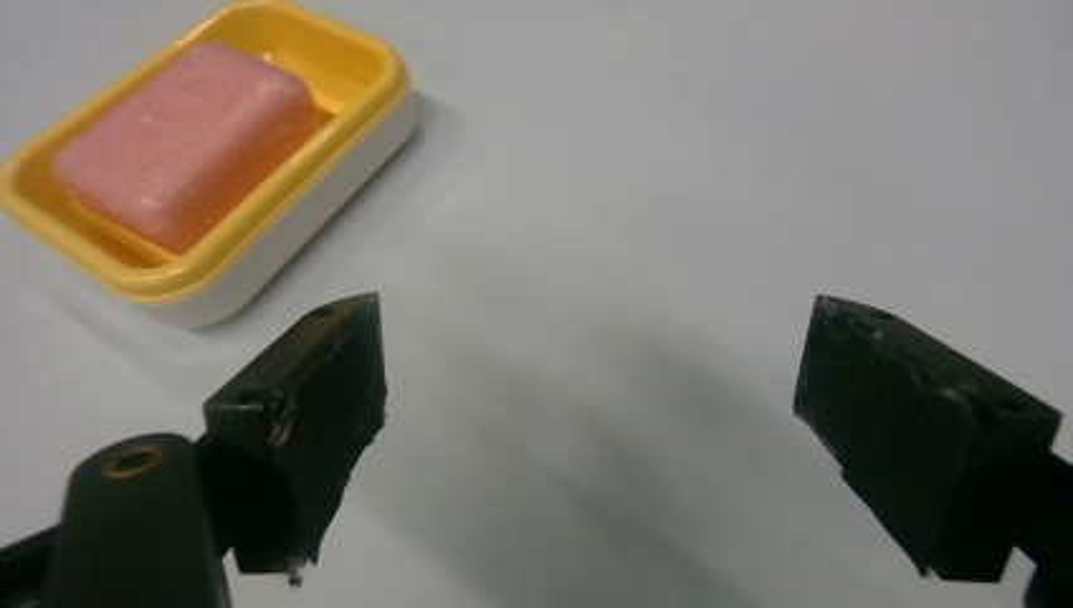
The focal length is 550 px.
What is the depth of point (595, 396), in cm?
18.1
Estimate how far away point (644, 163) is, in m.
0.230
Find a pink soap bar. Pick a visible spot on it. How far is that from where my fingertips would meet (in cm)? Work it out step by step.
Where the fingertips would meet: pixel (579, 335), depth ~ 11.2 cm
Pink soap bar: pixel (163, 165), depth ~ 17.7 cm
Forward = object depth - fingertip depth = 17.7 - 11.2 = 6.5 cm
Right of the fingertips ~ -13.0 cm
Down from the fingertips ~ -5.1 cm
Straight-line distance = sqrt(forward**2 + right**2 + down**2) = sqrt(6.5**2 + (-13.0)**2 + (-5.1)**2) = 15.4 cm
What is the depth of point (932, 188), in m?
0.221
